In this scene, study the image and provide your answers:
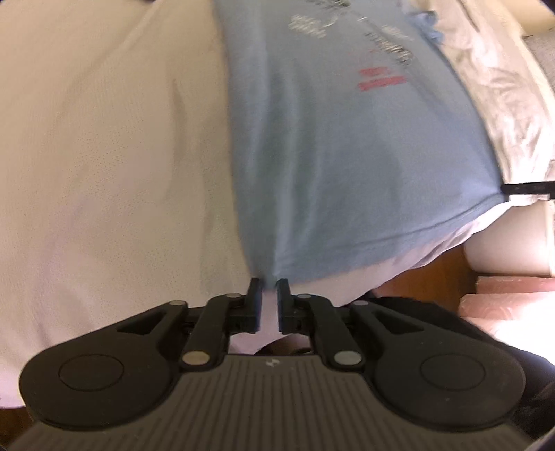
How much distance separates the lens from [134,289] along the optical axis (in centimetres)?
15.8

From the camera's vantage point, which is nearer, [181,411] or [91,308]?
[181,411]

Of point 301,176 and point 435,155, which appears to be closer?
point 301,176

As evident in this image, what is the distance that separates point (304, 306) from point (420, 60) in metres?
0.437

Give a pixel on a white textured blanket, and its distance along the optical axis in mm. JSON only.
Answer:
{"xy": [103, 156], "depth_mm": 161}

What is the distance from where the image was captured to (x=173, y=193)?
0.576ft

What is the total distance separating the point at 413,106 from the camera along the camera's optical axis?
0.271m

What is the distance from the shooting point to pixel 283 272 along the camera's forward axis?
18.0 cm

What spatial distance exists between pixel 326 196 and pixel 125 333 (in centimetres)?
17.5

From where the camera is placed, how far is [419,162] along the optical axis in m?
0.254

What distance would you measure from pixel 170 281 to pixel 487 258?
1.365 metres

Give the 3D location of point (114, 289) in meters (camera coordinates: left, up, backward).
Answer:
(0.111, -0.044, -0.153)

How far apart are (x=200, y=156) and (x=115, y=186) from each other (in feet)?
0.222

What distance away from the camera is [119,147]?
0.166 metres

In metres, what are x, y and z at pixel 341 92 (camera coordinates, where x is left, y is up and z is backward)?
(-0.067, 0.131, -0.230)

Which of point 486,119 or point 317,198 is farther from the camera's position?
point 486,119

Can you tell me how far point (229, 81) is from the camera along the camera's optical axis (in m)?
0.199

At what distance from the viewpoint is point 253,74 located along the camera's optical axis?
0.659 feet
